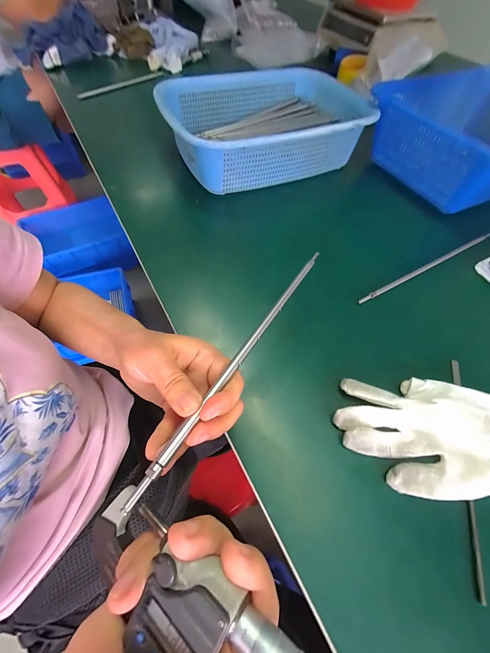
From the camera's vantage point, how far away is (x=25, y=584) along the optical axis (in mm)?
238

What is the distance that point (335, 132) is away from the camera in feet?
1.259

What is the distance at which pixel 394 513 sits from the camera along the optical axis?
0.213 m

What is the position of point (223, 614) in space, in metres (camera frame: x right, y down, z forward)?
(-0.009, 0.119, 0.106)

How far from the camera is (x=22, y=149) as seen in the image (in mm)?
874

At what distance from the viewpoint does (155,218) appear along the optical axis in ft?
2.672

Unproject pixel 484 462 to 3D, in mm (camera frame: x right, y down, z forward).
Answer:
(211, 120, 225)

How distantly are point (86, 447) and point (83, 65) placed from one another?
2.841ft

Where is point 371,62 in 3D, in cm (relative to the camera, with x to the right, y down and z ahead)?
(30.2, -63.0, 61.0)

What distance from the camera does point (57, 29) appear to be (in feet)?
1.979

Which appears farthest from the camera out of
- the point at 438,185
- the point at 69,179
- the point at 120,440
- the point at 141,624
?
the point at 69,179

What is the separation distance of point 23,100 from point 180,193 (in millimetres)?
518

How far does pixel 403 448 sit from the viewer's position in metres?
0.229

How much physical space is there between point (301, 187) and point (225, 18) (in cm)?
58.4

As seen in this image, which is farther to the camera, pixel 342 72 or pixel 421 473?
pixel 342 72

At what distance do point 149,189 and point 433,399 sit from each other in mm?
880

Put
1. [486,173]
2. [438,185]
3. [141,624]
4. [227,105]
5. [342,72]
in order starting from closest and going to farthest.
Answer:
[141,624] < [486,173] < [438,185] < [227,105] < [342,72]

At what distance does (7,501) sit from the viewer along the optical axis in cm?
18.2

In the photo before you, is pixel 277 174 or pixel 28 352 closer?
pixel 28 352

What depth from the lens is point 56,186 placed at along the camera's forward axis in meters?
1.040

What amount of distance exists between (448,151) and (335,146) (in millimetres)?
158

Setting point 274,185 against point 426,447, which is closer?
point 426,447

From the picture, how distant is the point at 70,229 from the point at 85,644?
4.159 ft
